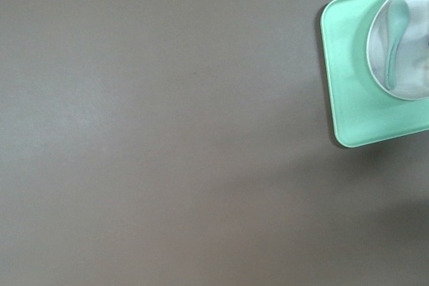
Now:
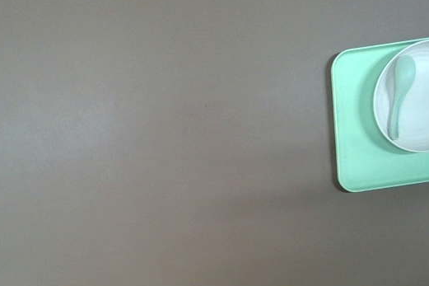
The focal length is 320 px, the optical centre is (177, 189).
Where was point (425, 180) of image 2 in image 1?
[424, 129]
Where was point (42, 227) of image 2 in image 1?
[44, 211]
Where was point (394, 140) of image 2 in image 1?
[390, 90]
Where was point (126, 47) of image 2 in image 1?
[108, 19]
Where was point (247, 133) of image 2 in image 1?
[239, 97]
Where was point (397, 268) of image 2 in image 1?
[401, 219]
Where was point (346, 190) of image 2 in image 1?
[344, 147]
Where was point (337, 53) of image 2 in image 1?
[325, 4]
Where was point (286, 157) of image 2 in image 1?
[282, 118]
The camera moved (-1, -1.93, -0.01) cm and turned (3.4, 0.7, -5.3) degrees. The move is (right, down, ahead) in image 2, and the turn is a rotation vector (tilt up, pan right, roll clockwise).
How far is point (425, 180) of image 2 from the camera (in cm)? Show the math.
In image 1: (424, 129)
Lens distortion: small
Without the rotation = (424, 129) rotated by (-3.4, -0.7, 5.3) degrees = (420, 171)
Shift in y = 171 − 180 = -9 px, too small to triangulate
Estimated depth ≈ 62.2 cm
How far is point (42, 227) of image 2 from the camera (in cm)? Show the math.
In image 1: (44, 211)
Lens distortion: small
Without the rotation = (44, 211) rotated by (-3.4, -0.7, 5.3) degrees = (36, 218)
Shift in y = 218 − 227 = -9 px, too small to triangulate
Estimated depth ≈ 62.6 cm
